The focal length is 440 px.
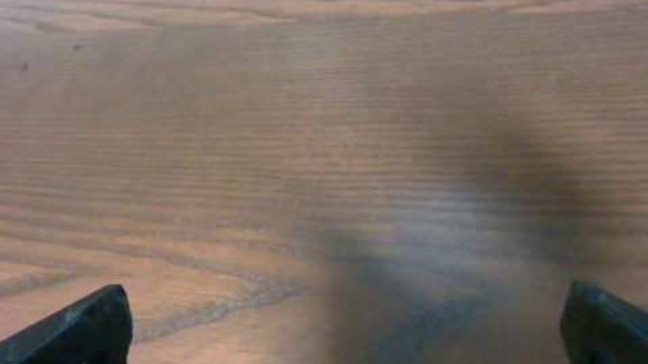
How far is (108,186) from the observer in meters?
0.25

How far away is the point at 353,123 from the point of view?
245mm

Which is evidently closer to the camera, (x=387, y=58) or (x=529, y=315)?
(x=529, y=315)

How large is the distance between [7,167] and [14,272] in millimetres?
74

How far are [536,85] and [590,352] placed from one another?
0.617 ft

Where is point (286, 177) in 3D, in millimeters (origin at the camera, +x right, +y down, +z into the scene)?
(-20, -2, 234)

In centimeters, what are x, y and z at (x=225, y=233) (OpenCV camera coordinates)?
(-4.9, 2.5, 22.3)

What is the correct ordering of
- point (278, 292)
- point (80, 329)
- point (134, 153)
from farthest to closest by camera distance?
point (134, 153)
point (278, 292)
point (80, 329)

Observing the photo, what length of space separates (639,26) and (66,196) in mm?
347

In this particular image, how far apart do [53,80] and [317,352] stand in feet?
0.84

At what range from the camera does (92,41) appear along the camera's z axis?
1.042ft

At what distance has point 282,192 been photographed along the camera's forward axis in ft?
0.75

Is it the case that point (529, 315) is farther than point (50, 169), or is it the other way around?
point (50, 169)

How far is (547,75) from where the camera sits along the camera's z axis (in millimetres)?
241

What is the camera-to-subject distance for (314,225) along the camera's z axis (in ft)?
0.71

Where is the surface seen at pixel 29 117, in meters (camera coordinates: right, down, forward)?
(-0.190, -0.042, 0.288)

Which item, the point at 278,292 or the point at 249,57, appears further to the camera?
the point at 249,57

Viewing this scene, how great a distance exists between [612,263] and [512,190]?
0.170 ft

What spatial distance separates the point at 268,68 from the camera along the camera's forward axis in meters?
0.28

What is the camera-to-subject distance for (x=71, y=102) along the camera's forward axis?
11.36 inches

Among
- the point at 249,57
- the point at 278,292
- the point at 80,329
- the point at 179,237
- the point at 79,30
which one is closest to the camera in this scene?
the point at 80,329

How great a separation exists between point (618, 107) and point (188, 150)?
0.777ft

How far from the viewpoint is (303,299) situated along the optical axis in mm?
200
